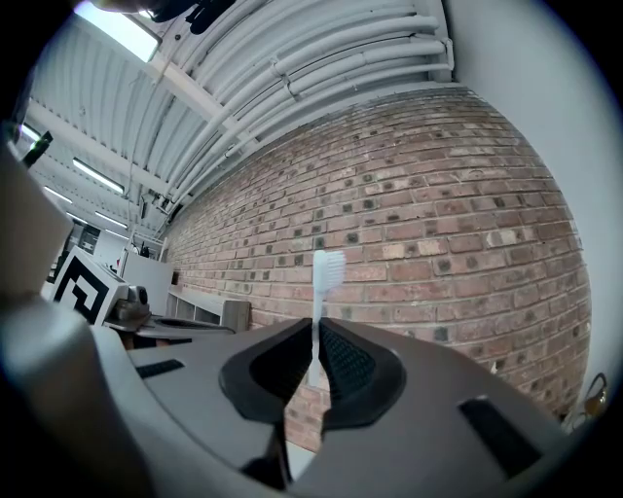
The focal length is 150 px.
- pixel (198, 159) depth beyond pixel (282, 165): 311 millimeters.
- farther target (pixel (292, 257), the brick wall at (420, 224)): Pixel (292, 257).
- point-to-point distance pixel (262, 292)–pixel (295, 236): 266 millimeters.
